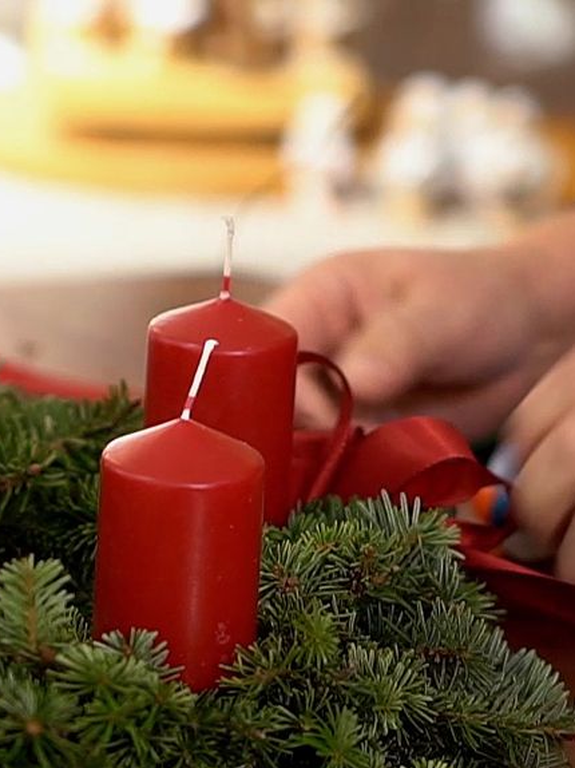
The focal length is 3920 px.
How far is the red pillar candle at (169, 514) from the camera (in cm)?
139.2
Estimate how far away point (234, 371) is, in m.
1.524
